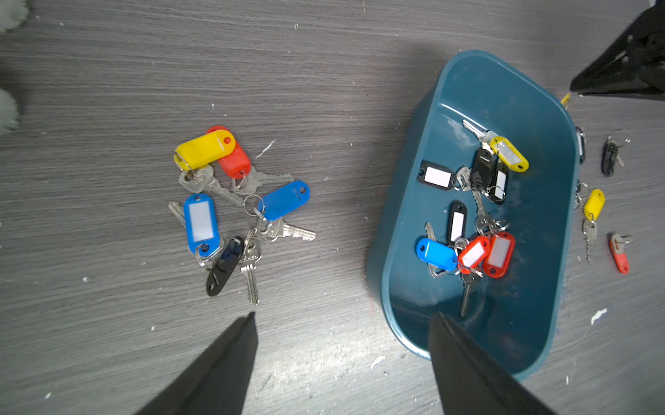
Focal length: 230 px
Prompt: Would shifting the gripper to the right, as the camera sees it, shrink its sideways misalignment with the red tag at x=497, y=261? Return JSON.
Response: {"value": "yes"}

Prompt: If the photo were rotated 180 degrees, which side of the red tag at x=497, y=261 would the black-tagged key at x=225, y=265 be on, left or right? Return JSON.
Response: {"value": "right"}

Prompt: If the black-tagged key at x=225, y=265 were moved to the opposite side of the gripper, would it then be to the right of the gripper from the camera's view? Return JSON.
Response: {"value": "yes"}

